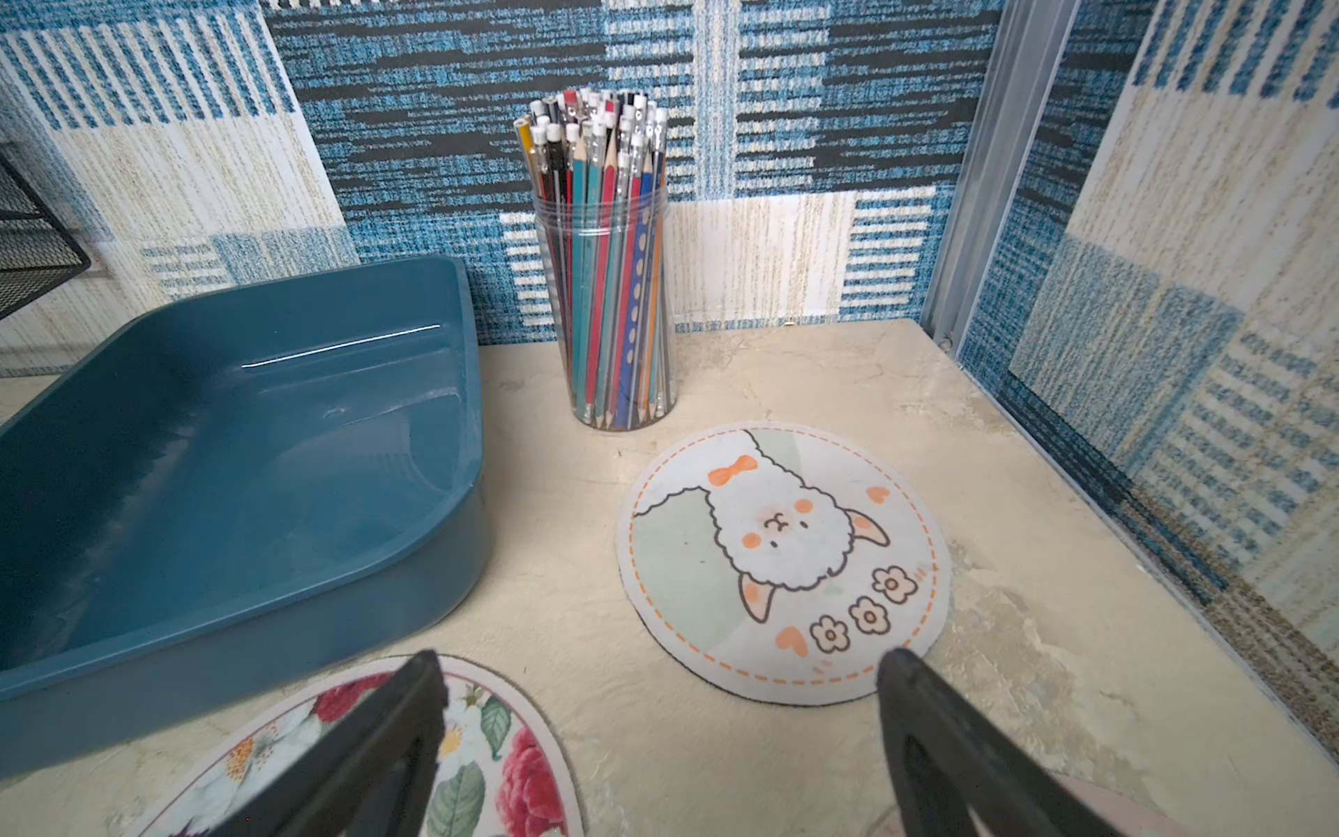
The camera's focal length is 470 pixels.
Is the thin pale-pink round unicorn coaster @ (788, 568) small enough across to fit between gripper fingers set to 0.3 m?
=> Yes
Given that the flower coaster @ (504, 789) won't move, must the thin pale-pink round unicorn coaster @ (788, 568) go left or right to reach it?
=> left
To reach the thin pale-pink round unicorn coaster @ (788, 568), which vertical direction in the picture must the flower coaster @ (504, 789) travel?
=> up
